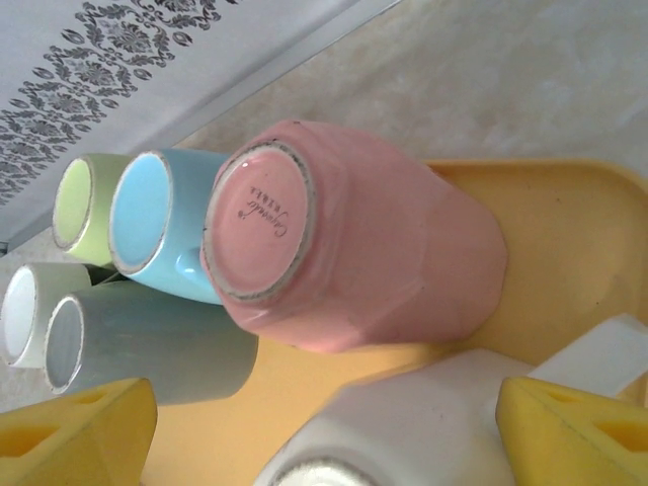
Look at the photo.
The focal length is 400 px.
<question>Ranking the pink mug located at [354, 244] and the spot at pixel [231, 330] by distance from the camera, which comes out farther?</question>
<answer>spot at pixel [231, 330]</answer>
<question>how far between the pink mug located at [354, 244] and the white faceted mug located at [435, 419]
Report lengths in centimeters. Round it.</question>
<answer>5</answer>
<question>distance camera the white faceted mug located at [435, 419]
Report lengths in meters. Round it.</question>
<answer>0.09</answer>
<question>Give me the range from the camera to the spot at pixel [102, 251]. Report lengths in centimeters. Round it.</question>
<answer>22</answer>
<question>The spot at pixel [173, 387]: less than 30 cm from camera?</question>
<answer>yes</answer>
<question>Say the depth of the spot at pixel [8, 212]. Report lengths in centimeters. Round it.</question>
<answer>60</answer>
